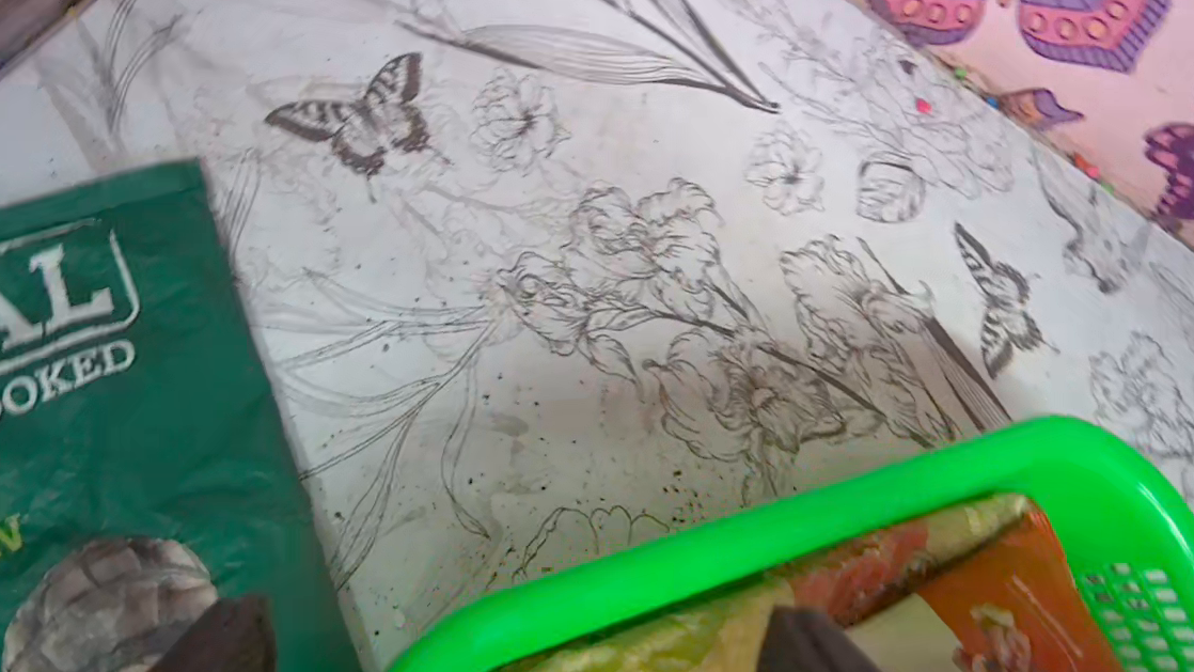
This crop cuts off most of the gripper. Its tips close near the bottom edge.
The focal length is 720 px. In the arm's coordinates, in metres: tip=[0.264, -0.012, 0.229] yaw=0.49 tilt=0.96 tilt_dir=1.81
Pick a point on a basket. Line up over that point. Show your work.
Basket: pixel (1142, 556)
Spot straight below the gripper: (344, 619)
Gap right in the image: about 0.321 m
Gap up in the image: about 0.020 m
Image right, in the arm's axes = (cos(yaw), sin(yaw)) = (cos(0.49), sin(0.49)) = (0.882, 0.471)
Image up, in the arm's axes = (-sin(yaw), cos(yaw)) = (-0.471, 0.882)
Move = gap right * image right + gap up * image up = 0.321 * (0.882, 0.471) + 0.020 * (-0.471, 0.882) = (0.274, 0.169) m
New position = tip + move = (0.264, -0.012) + (0.274, 0.169) = (0.538, 0.157) m
Length of the move = sqrt(0.274^2 + 0.169^2) = 0.322 m
Lined up to begin with (within 0.02 m)? 0.322 >= 0.02, so no
